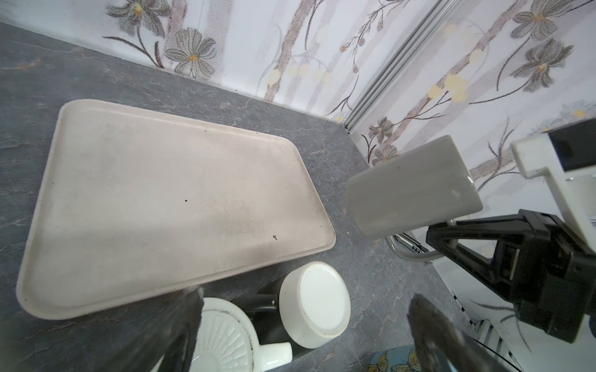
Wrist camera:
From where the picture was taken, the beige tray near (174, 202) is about 28.2 centimetres away.
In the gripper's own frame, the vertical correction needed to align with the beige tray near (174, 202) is 5.9 centimetres down.
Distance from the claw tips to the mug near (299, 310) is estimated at 11.2 centimetres.
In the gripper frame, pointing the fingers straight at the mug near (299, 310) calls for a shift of 0.4 centimetres left and 9.5 centimetres down.
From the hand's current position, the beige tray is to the left.
